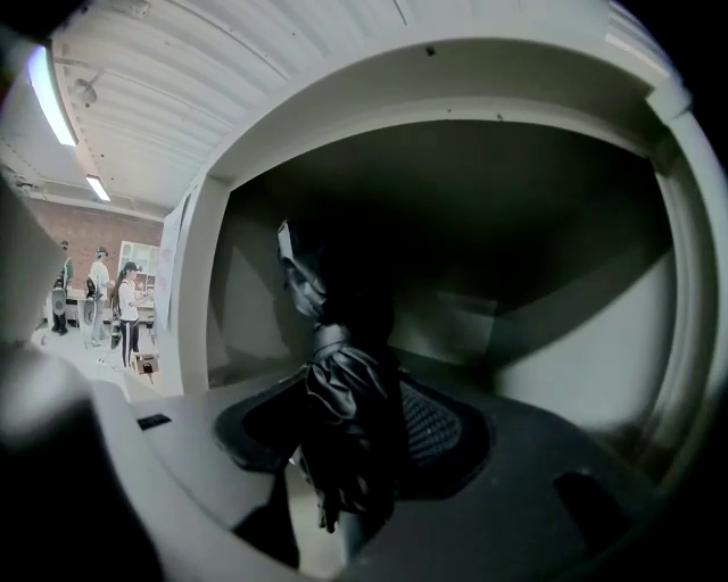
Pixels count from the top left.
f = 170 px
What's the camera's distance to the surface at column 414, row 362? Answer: 37.6 centimetres
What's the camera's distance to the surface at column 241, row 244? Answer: 13.8 centimetres
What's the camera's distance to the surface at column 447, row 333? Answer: 37.1 centimetres
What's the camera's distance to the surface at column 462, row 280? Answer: 35.7 centimetres
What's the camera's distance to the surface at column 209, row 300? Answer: 12.1 centimetres
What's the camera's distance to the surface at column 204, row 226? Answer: 10.7 centimetres
